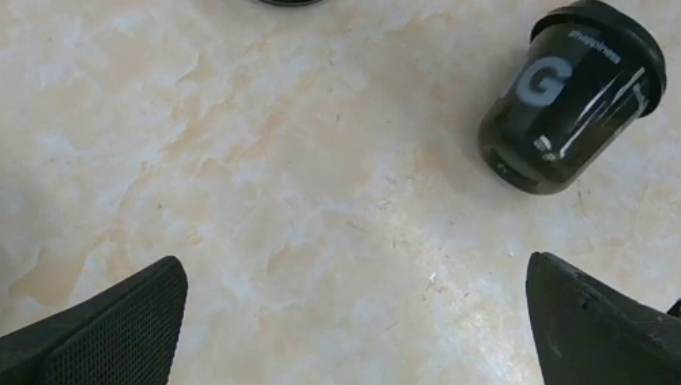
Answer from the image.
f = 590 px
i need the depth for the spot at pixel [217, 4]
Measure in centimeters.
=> 38.4
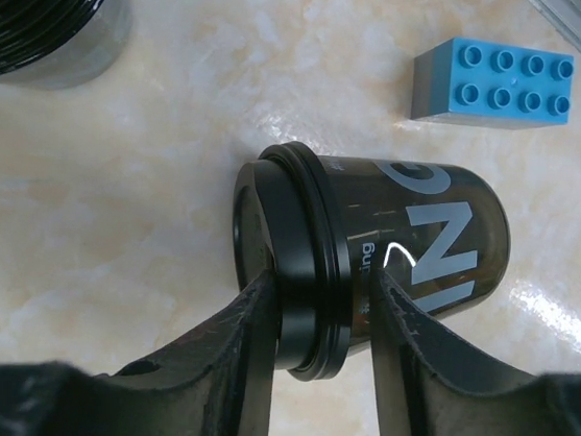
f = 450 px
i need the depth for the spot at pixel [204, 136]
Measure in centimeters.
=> 21.1
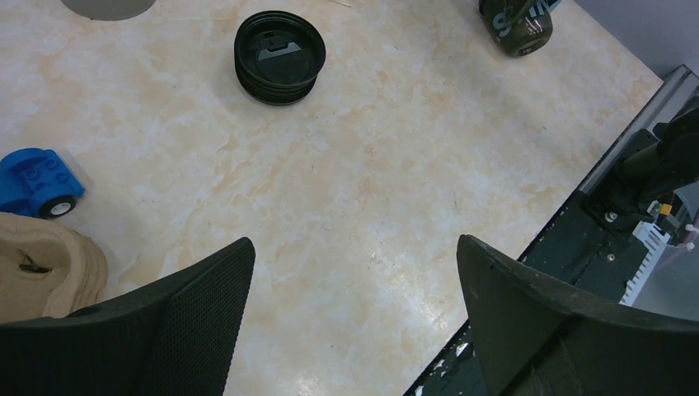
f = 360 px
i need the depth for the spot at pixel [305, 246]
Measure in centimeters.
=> 36.1
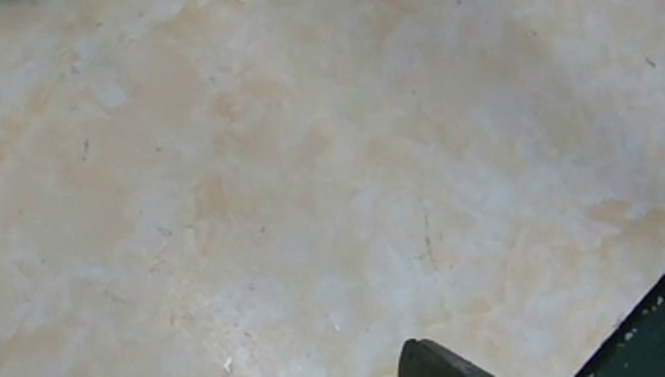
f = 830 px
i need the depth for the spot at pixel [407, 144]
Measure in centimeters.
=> 43.8
